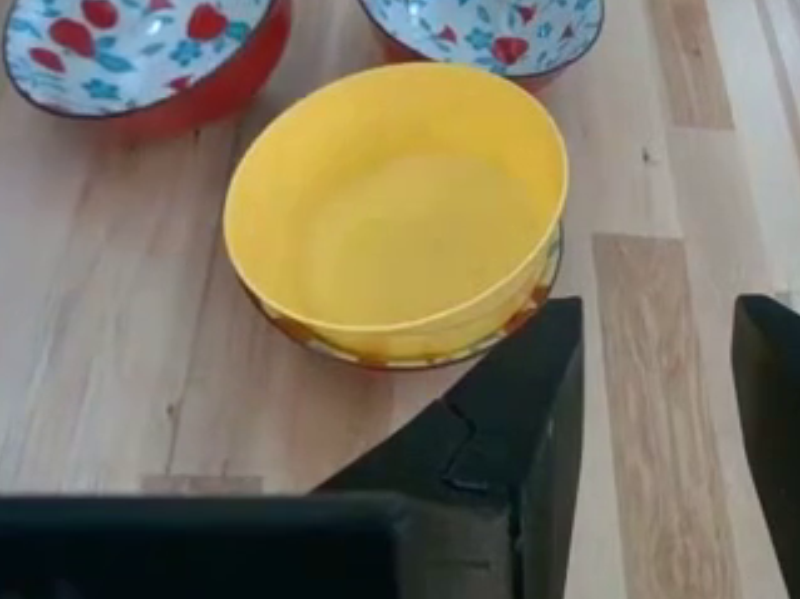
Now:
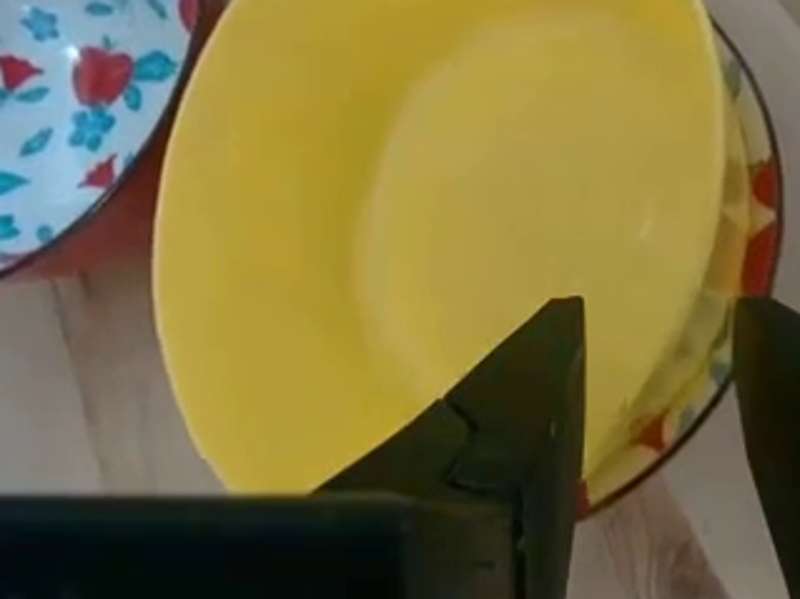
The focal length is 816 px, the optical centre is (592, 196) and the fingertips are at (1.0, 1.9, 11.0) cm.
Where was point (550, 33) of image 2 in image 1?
[481, 183]
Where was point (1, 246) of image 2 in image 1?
[103, 102]
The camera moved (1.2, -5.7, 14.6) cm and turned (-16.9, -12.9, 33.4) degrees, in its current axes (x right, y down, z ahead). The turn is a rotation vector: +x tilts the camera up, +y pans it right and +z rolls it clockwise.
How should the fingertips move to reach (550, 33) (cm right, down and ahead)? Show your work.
Match in image 1: (481, 183)
Lens distortion: small
With the camera's turn undone = (481, 183) rotated by (16.9, 12.9, -33.4) degrees = (597, -39)
Parallax in y = -39 - 33 = -72 px
Pixels from centre = -39 - 196 = -235 px
Depth = (focal length * move down - pixels from centre * move ahead) / parallax = (816 * (-5.7) - (-235) * 14.6) / (-72) = (-4651.2 - (-3431)) / (-72) = -1220.2 / (-72) = 16.9 cm
Right of the camera = (x - centre x) * depth / focal length = (550 - 592) * 16.9 / 816 = -0.9 cm
Down from the camera = (y - centre y) * depth / focal length = (33 - 196) * 16.9 / 816 = -3.4 cm
Offset = (right, down, depth) - fingertips = (-0.9, -3.4, 16.9) - (1.0, 1.9, 11.0) = (-1.9, -5.3, 5.9) cm
Would the fingertips close on that exact spot? no
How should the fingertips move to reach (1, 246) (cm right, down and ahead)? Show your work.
Match in image 1: (103, 102)
Lens distortion: small
With the camera's turn undone = (103, 102) rotated by (16.9, 12.9, -33.4) degrees = (270, 103)
Parallax in x = 270 - 1 = 269 px
Pixels from centre = 270 - 592 = -322 px
Depth = (focal length * move right - pixels from centre * move ahead) / parallax = (816 * 1.2 - (-322) * 14.6) / 269 = (979.2 - (-4701.2)) / 269 = 5680.4 / 269 = 21.1 cm
Right of the camera: about -15.5 cm
Down from the camera: about 1.3 cm
Offset = (right, down, depth) - fingertips = (-15.5, 1.3, 21.1) - (1.0, 1.9, 11.0) = (-16.5, -0.6, 10.1) cm
Would the fingertips close on that exact spot? no
